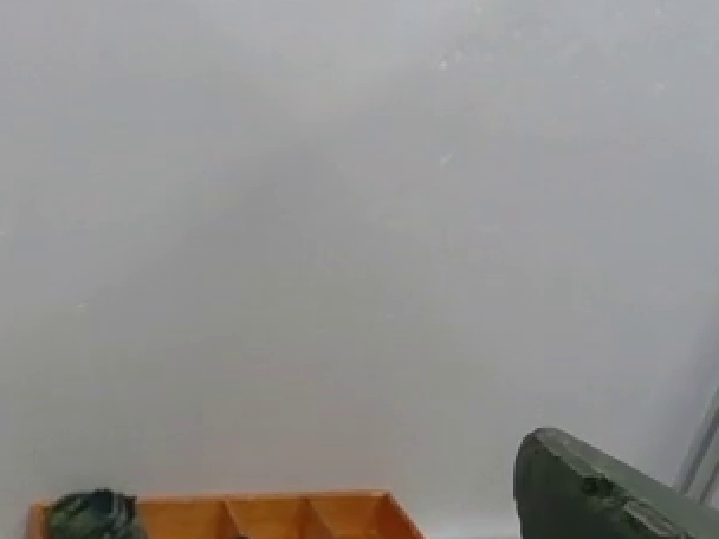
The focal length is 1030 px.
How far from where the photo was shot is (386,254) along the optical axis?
870 millimetres

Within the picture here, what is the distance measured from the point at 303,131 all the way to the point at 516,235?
0.771 feet

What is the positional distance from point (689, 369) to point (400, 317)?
36.0cm

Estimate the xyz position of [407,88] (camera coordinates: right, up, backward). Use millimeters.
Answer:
(35, 140, -814)

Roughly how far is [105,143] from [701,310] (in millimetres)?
633

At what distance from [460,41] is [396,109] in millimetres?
71

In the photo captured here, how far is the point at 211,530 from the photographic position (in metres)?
0.890

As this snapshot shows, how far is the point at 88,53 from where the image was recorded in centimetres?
69.2

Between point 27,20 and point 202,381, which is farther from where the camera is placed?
point 202,381

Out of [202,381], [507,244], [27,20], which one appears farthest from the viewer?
[507,244]

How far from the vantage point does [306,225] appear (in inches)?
32.53

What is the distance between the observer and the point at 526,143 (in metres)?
0.886

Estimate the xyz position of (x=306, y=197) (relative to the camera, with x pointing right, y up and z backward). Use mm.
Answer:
(-45, 57, -815)

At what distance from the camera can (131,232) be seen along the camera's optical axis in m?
0.762

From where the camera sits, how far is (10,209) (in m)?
0.712

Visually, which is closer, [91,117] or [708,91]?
[91,117]

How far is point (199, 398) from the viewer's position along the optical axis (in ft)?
2.790

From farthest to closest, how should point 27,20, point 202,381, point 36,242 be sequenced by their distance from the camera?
point 202,381 > point 36,242 > point 27,20

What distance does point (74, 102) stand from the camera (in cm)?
70.1

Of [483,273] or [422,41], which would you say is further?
[483,273]

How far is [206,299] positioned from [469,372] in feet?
0.917

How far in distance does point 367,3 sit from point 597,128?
253 millimetres

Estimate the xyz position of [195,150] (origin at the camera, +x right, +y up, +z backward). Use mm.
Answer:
(-124, 89, -757)
